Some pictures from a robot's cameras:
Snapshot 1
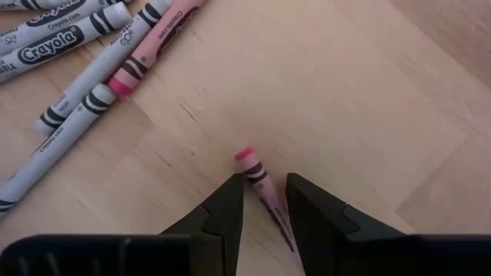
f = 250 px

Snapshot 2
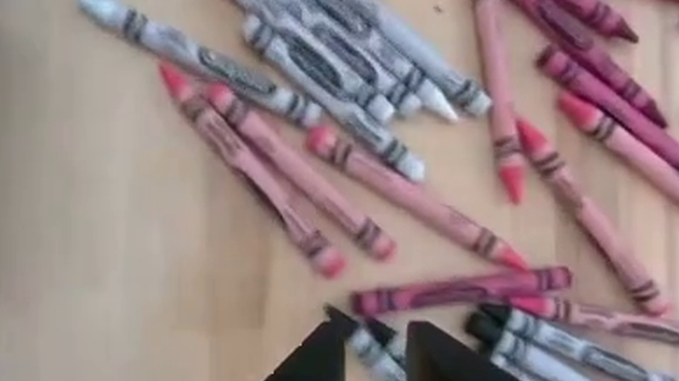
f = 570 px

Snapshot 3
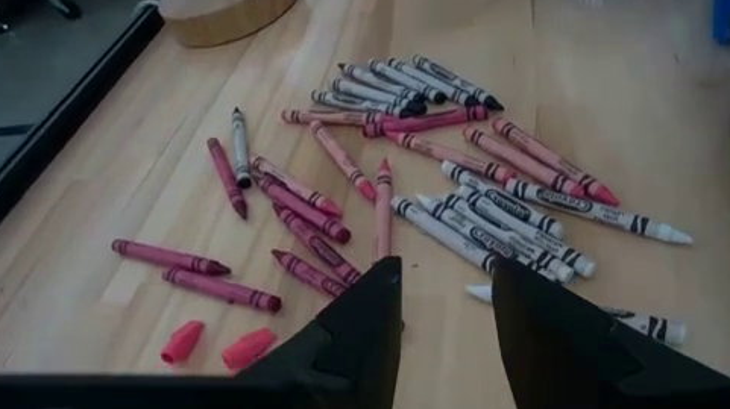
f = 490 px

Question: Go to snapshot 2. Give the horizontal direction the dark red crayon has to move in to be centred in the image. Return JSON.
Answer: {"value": "left"}

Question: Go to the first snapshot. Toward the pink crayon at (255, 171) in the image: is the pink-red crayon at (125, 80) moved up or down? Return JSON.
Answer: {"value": "down"}

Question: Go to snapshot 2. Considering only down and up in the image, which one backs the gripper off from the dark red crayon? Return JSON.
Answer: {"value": "down"}

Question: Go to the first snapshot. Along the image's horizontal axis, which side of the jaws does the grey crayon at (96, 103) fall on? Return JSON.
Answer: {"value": "left"}

